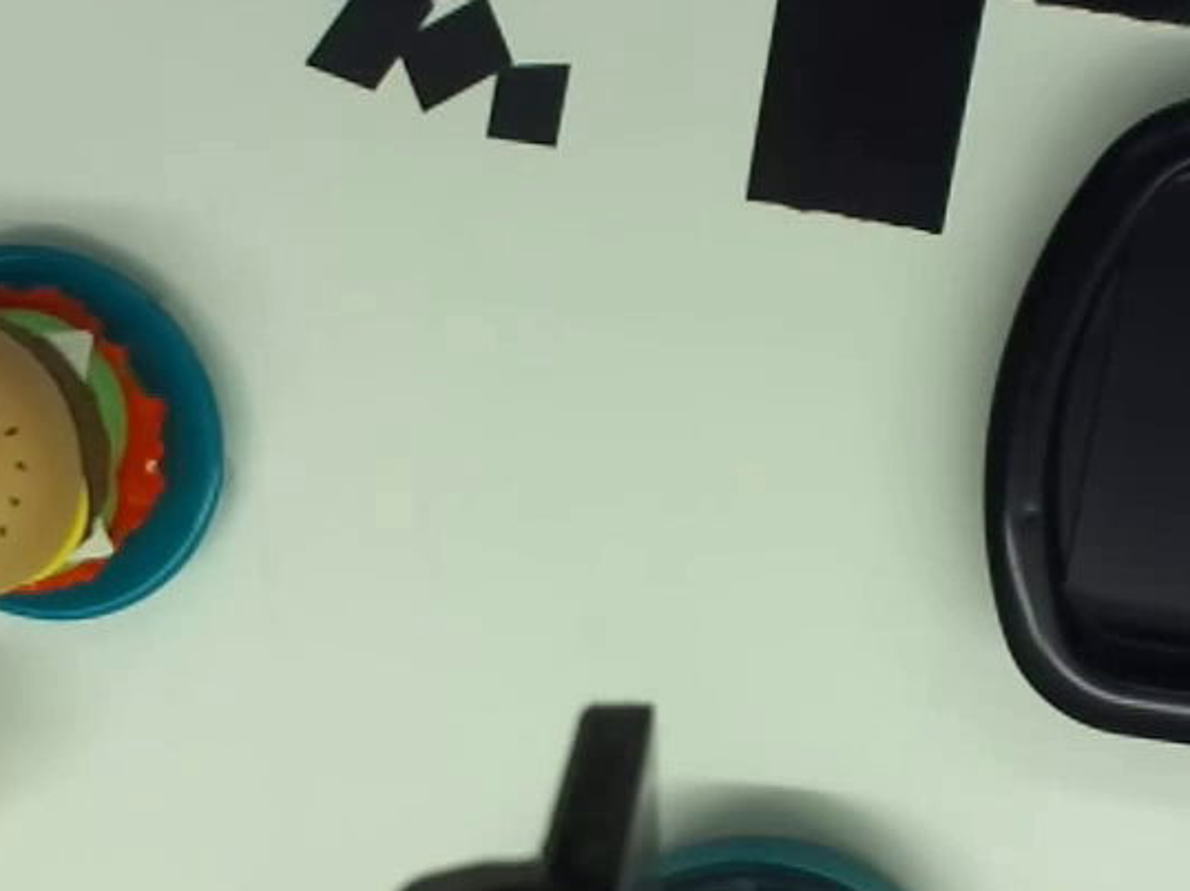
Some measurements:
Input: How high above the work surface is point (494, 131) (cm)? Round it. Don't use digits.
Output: zero centimetres
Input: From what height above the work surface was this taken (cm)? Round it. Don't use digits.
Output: forty-one centimetres
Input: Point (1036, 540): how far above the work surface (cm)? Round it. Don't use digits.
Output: three centimetres
